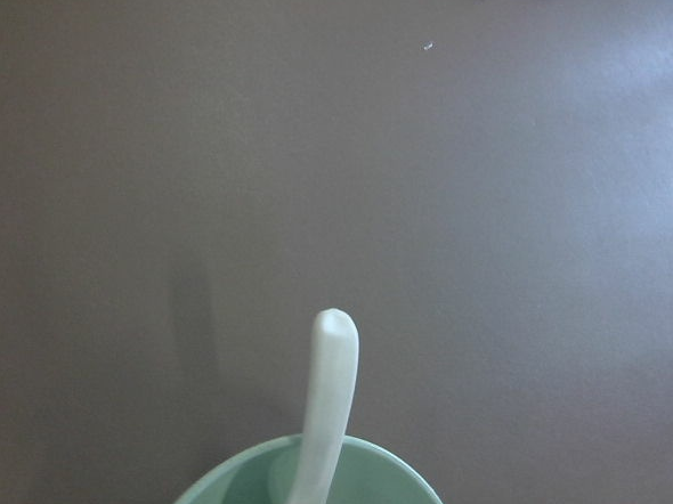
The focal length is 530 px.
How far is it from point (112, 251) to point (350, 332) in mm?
119

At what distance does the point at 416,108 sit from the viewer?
0.334 metres

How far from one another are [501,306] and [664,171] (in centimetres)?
22.6

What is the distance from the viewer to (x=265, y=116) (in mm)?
284

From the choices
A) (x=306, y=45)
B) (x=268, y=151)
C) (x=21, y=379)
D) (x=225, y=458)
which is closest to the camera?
(x=21, y=379)

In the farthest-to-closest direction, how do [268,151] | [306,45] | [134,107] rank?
[306,45] → [268,151] → [134,107]

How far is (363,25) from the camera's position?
1.094 ft

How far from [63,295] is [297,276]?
105mm

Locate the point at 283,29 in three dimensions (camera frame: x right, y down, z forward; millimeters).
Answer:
(-30, -128, 306)

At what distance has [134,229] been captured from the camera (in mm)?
237

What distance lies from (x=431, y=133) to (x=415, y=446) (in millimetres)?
186

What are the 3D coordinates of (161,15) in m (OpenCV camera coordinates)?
(-0.090, -0.121, 0.273)

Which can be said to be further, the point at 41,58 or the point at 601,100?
the point at 601,100

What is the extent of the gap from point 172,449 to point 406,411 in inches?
4.62

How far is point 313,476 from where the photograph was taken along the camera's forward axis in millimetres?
216

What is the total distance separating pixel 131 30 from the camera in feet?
0.865

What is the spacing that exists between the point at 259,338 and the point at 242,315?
1.3cm

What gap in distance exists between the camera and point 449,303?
0.304m

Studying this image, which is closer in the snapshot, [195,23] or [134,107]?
[134,107]

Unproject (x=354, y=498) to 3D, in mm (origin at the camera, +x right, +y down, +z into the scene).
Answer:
(8, 106, 226)

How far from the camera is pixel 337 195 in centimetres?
29.0

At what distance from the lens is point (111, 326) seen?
0.222 metres

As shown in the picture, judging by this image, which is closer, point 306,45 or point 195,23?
point 195,23
